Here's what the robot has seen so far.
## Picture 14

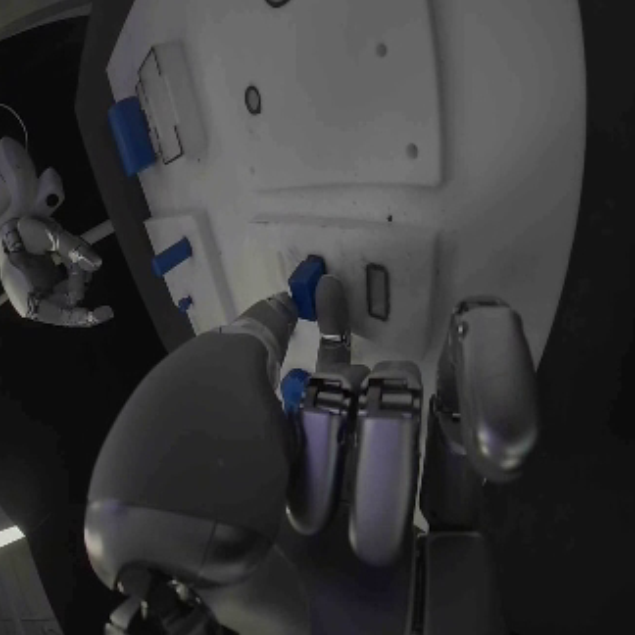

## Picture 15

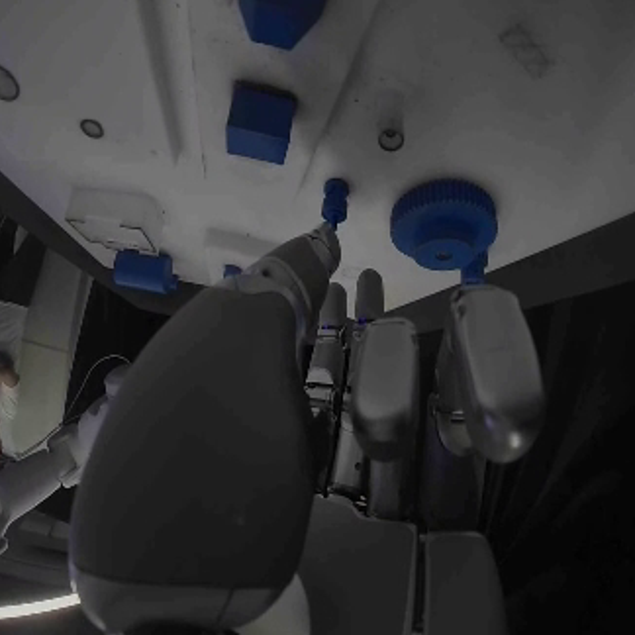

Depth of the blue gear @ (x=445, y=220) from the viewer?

In this image, the depth of the blue gear @ (x=445, y=220) is roughly 5.0 in.

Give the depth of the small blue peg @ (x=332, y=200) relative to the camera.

From the viewpoint of this photo, the small blue peg @ (x=332, y=200) is 5.2 in away.

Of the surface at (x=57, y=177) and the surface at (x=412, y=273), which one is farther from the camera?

Of the pair the surface at (x=412, y=273) and the surface at (x=57, y=177), the one farther out is the surface at (x=412, y=273).

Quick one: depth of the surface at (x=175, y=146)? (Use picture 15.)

The camera sees the surface at (x=175, y=146) at a depth of 4.2 in.

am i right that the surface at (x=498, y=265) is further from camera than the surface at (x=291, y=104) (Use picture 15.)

yes

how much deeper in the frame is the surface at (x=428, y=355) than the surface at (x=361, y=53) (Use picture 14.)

The camera's distance to the surface at (x=428, y=355) is greater than its distance to the surface at (x=361, y=53) by 2.1 in.

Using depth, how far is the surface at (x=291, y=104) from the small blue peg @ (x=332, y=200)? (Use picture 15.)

A string stretched from the surface at (x=291, y=104) to the small blue peg @ (x=332, y=200) would measure 2.1 in.

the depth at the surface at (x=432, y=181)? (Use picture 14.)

Relative to the camera, the surface at (x=432, y=181) sits at a depth of 3.5 in.

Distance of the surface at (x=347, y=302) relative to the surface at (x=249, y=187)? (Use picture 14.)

A string stretched from the surface at (x=249, y=187) to the surface at (x=347, y=302) would measure 3.1 in.

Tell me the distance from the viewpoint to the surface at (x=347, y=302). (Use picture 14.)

Looking through the camera, the surface at (x=347, y=302) is about 5.5 in away.

